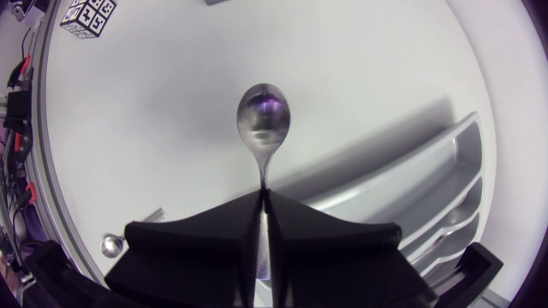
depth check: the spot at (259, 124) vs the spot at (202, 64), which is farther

the spot at (202, 64)

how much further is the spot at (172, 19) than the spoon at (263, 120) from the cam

3.4 inches

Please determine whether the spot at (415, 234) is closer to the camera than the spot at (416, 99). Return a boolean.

true

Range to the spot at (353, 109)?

7.5 inches

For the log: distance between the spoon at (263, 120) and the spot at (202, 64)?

5.1 inches

